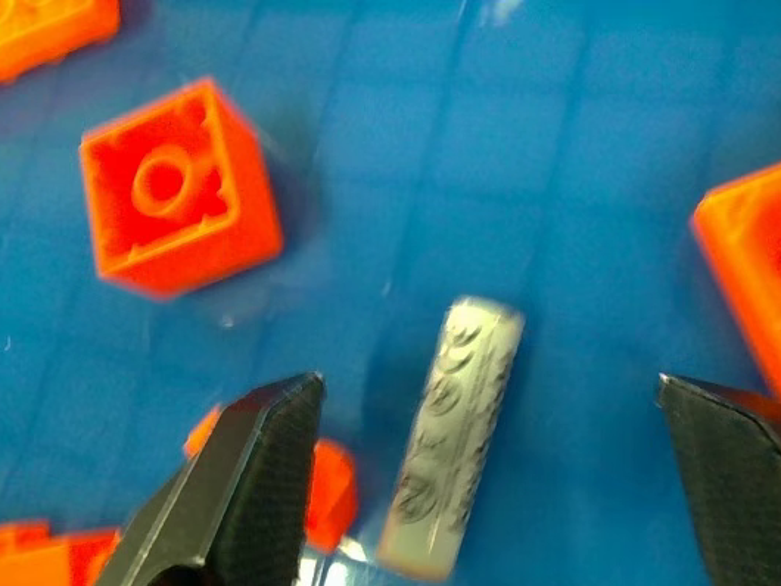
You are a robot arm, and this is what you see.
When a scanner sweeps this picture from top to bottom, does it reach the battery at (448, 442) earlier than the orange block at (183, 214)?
No

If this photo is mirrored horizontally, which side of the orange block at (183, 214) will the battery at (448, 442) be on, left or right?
Left

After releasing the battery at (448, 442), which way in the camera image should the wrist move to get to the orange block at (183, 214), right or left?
Left

